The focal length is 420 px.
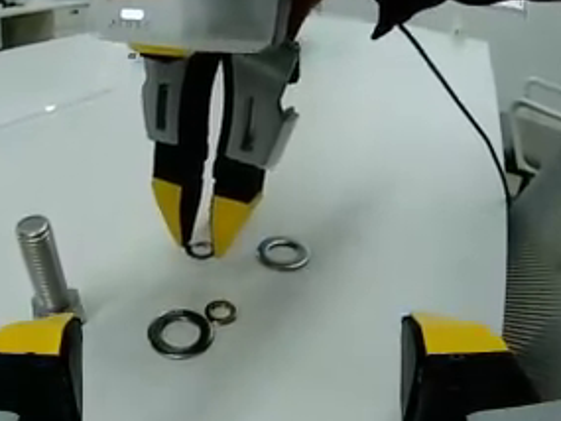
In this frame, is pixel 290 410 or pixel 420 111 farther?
pixel 420 111

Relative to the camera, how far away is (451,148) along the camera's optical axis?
49.3 cm

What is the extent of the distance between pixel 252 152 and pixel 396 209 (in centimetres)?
19.5

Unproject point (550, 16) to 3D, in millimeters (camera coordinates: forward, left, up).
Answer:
(1818, -1587, 999)

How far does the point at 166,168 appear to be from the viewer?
0.226 meters

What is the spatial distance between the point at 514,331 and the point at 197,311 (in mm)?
204

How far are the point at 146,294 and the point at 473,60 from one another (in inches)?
44.88

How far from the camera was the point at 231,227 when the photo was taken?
0.746ft

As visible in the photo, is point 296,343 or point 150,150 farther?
point 150,150

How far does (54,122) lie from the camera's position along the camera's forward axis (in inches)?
18.61

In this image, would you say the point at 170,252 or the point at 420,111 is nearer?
the point at 170,252

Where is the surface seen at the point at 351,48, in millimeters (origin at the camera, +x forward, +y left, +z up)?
(1061, -202, 434)

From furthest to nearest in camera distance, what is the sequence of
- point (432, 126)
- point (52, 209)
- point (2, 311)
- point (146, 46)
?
point (432, 126), point (52, 209), point (2, 311), point (146, 46)

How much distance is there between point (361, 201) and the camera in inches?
14.39

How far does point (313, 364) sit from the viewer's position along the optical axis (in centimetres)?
21.3

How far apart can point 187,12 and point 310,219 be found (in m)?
0.231

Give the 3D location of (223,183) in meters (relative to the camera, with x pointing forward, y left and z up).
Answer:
(0.217, 0.030, 0.014)

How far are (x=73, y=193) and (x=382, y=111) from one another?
17.78 inches

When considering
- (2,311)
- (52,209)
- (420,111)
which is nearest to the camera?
(2,311)

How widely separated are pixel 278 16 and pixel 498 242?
26.9 centimetres

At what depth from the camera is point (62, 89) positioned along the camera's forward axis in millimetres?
601

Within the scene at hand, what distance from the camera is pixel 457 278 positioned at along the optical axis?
281 mm

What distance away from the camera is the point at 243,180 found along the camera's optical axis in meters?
0.215
